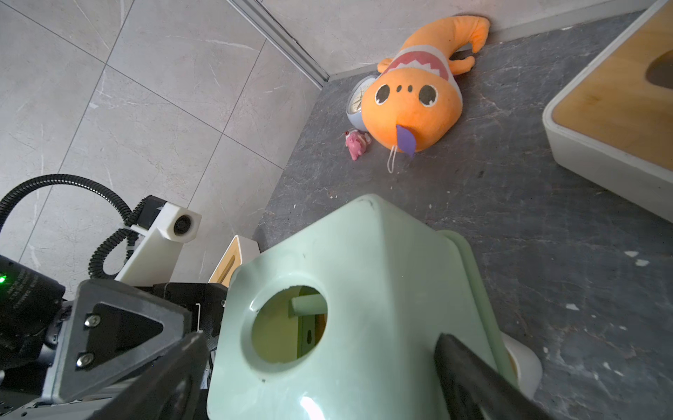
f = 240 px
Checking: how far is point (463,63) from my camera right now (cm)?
Around 32.3 centimetres.
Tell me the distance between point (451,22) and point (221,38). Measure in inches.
Around 20.4 inches.
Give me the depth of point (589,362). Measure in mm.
Around 174 millimetres.
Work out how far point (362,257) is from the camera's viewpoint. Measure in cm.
Around 11.2 centimetres.
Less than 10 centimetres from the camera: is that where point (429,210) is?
No.
